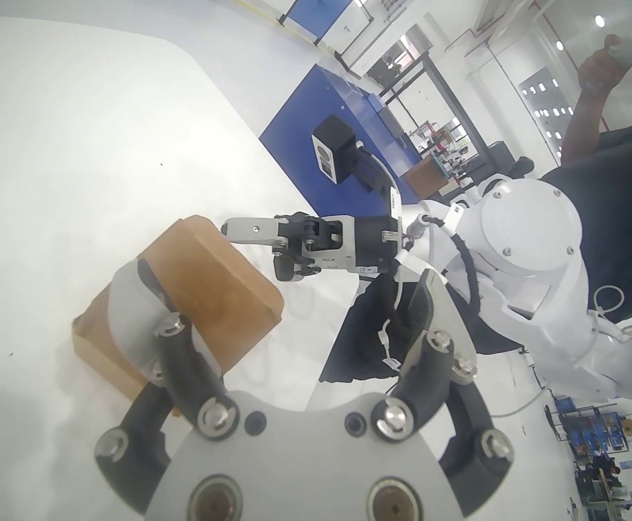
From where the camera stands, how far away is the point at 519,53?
4528 mm

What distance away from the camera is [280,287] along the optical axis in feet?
1.105

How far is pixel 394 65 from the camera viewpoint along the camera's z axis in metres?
5.272

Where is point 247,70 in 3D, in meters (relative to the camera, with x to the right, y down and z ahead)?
(-0.554, -1.743, 2.090)

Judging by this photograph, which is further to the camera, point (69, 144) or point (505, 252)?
point (69, 144)

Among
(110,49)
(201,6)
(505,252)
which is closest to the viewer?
(505,252)

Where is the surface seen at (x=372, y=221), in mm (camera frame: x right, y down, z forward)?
(59, -35, 217)

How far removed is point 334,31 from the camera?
4170 millimetres

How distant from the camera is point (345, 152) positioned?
8.97 inches

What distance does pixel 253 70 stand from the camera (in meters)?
2.181

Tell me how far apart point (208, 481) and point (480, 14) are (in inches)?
317.31

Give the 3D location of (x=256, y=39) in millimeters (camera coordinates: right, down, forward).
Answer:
(-588, -2539, 2581)

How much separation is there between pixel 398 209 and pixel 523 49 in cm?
771.8

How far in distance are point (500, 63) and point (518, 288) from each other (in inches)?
299.43

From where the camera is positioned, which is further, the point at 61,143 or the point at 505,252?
the point at 61,143

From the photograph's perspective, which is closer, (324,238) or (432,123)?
(324,238)

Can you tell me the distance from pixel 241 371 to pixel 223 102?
471 mm

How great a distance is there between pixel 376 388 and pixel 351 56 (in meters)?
6.071

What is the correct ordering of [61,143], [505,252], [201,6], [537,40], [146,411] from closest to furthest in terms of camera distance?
[146,411]
[505,252]
[61,143]
[201,6]
[537,40]

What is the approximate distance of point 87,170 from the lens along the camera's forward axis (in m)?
0.227

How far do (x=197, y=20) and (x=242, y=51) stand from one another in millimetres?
457

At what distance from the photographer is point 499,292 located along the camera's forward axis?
0.193 m

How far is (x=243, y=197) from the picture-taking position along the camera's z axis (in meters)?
0.365
